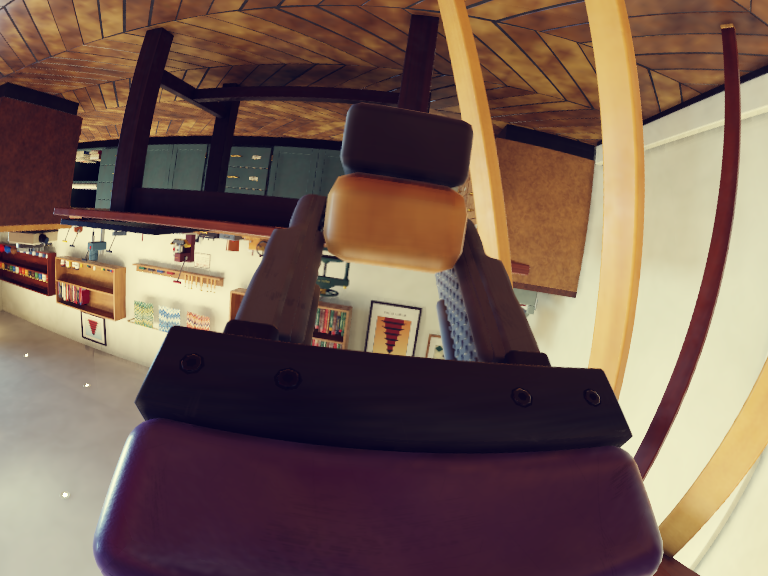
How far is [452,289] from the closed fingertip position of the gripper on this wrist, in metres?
0.04

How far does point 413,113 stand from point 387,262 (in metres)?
0.05

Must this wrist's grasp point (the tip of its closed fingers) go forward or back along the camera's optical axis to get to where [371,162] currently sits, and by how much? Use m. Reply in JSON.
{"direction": "back", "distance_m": 0.047}

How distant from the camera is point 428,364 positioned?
69 mm

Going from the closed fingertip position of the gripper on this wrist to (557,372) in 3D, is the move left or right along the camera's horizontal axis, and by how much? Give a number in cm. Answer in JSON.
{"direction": "right", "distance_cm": 3.7}

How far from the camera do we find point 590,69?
0.99 m

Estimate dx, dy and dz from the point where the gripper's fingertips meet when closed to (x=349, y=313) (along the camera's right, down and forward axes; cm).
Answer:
(-33.0, 26.6, 340.3)

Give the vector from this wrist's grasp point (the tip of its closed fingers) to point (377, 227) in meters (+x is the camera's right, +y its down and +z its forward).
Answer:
(-0.002, 0.005, -0.047)

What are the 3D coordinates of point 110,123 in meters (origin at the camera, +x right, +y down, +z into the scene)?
(-2.336, -1.405, 2.365)

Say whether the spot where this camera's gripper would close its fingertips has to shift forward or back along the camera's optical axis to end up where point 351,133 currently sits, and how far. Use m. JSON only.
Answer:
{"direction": "back", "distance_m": 0.049}

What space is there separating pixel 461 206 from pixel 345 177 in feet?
0.12

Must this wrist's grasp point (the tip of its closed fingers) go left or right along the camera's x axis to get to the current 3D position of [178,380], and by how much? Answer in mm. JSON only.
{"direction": "left", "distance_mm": 35}

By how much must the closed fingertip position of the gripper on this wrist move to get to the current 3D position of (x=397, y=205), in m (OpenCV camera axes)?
(0.004, -0.001, -0.047)

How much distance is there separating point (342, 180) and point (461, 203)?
36 millimetres

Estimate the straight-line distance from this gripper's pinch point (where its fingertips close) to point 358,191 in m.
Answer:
0.05

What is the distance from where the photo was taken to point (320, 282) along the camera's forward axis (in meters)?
3.24

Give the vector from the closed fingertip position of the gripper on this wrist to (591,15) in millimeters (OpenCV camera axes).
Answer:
(207, -250, 109)

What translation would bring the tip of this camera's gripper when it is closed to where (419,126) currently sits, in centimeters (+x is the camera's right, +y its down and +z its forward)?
(1.1, -2.6, -4.9)

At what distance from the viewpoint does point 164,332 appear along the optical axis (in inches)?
155.96

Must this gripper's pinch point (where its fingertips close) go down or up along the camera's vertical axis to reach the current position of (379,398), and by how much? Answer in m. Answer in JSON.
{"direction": "down", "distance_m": 0.041}
